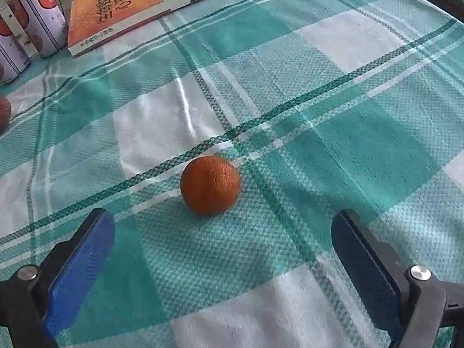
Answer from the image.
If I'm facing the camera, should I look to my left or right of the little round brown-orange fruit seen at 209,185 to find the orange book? Right
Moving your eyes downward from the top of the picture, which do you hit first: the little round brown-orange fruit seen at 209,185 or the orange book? The orange book
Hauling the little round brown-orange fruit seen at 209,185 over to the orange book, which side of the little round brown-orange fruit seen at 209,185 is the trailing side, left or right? Right
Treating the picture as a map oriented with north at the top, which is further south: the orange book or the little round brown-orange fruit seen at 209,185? The little round brown-orange fruit
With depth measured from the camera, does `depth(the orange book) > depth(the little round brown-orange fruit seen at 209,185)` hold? Yes
